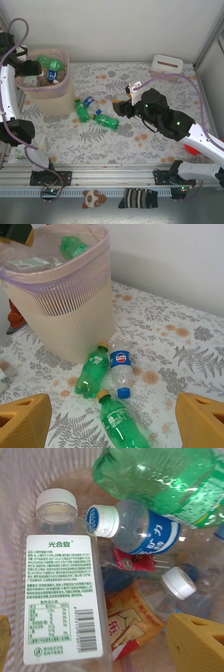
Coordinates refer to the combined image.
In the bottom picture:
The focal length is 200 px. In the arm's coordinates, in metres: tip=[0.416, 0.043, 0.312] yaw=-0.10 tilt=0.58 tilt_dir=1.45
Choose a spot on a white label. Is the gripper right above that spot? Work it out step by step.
White label: at (61, 595)
Where the gripper would land: (87, 607)
Offset right in the picture ~ -0.019 m
Offset up in the picture ~ 0.008 m
Picture right, in the arm's axes = (cos(yaw), sin(yaw)) = (cos(-0.10), sin(-0.10)) = (0.995, -0.100)
Picture up, in the arm's axes = (-sin(yaw), cos(yaw)) = (0.100, 0.995)
Move = offset right * picture right + offset up * picture up = -0.019 * (0.995, -0.100) + 0.008 * (0.100, 0.995) = (-0.018, 0.010) m
Goal = tip + move = (0.416, 0.043) + (-0.018, 0.010) = (0.398, 0.053) m
Distance to move = sqrt((-0.018)**2 + 0.010**2) = 0.021 m
Lined up (within 0.02 m)? 0.021 >= 0.02, so no
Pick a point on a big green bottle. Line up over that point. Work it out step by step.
Big green bottle: at (173, 476)
Where the gripper would land: (87, 607)
Offset right in the picture ~ 0.061 m
Offset up in the picture ~ 0.091 m
Picture right, in the arm's axes = (cos(yaw), sin(yaw)) = (cos(-0.10), sin(-0.10)) = (0.995, -0.100)
Picture up, in the arm's axes = (-sin(yaw), cos(yaw)) = (0.100, 0.995)
Move = offset right * picture right + offset up * picture up = 0.061 * (0.995, -0.100) + 0.091 * (0.100, 0.995) = (0.070, 0.084) m
Goal = tip + move = (0.416, 0.043) + (0.070, 0.084) = (0.486, 0.127) m
Distance to move = sqrt(0.070**2 + 0.084**2) = 0.109 m
Lined up to begin with (within 0.02 m)? 0.109 >= 0.02, so no
